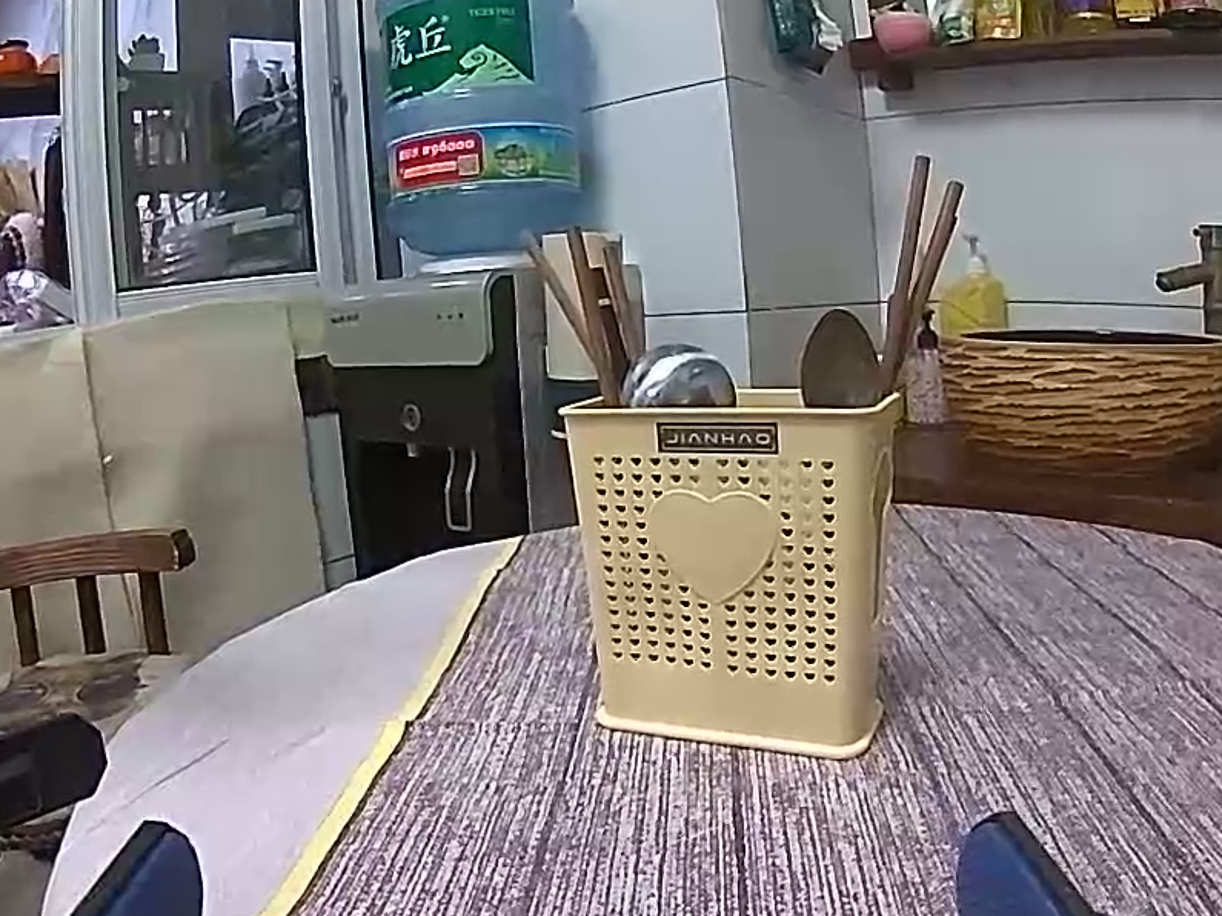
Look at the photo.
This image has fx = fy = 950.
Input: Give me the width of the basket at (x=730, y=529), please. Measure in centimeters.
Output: 13.3
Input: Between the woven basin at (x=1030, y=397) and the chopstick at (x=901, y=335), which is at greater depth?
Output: woven basin
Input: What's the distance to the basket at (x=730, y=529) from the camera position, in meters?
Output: 0.393
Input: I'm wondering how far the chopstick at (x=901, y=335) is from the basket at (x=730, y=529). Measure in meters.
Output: 0.117
